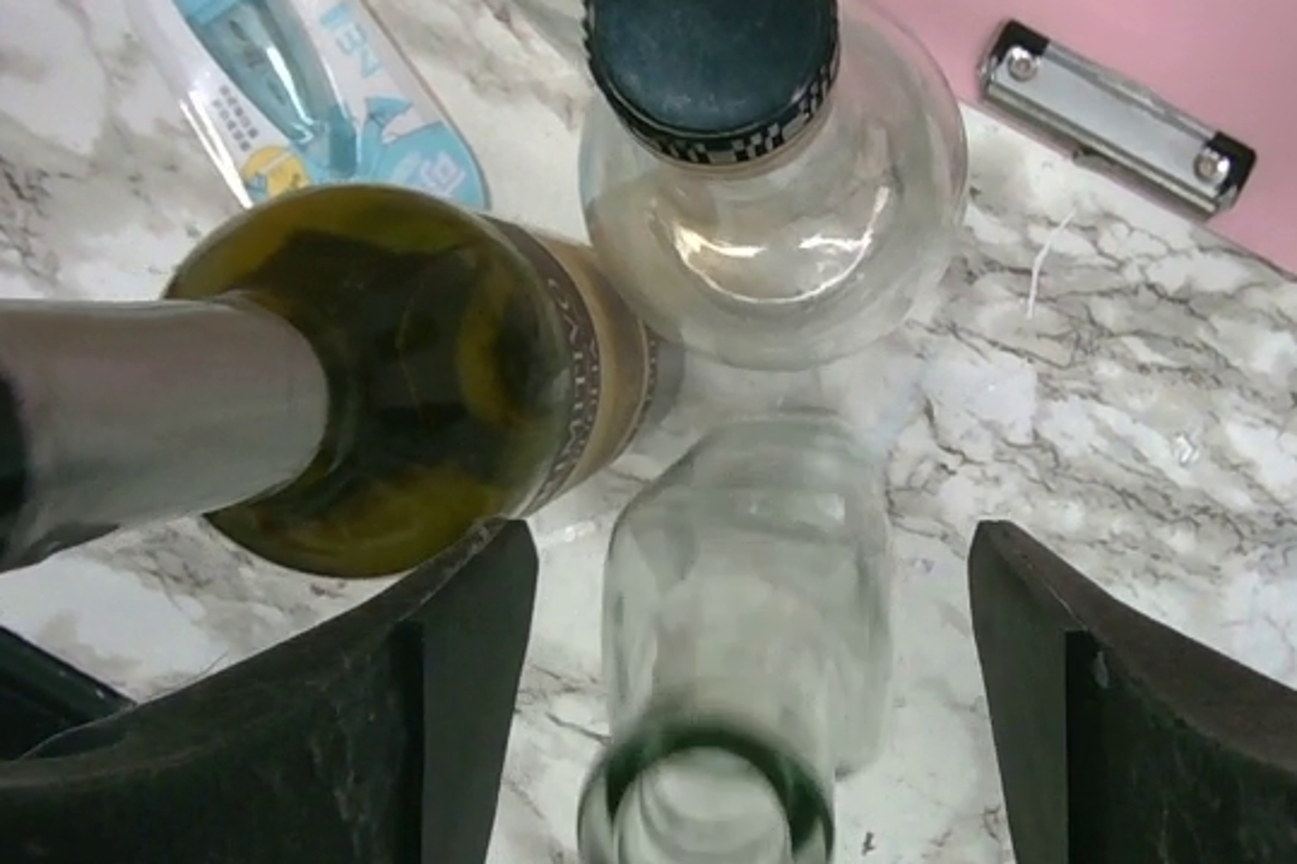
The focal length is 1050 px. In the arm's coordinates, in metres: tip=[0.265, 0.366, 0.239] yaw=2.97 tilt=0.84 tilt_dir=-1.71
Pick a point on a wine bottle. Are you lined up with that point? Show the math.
Wine bottle: pixel (386, 371)
Going straight down, the gripper lands at: (806, 446)
Gap right in the picture ≈ -0.059 m
Gap up in the picture ≈ 0.025 m
Picture right, in the arm's axes = (cos(yaw), sin(yaw)) = (cos(2.97), sin(2.97)) = (-0.985, 0.171)
Picture up, in the arm's axes = (-sin(yaw), cos(yaw)) = (-0.171, -0.985)
Move = gap right * picture right + gap up * picture up = -0.059 * (-0.985, 0.171) + 0.025 * (-0.171, -0.985) = (0.054, -0.035) m
Target = tip + move = (0.265, 0.366) + (0.054, -0.035) = (0.319, 0.331) m
Distance to move = sqrt(0.054^2 + (-0.035)^2) = 0.064 m
Lined up (within 0.02 m)? 0.064 >= 0.02, so no
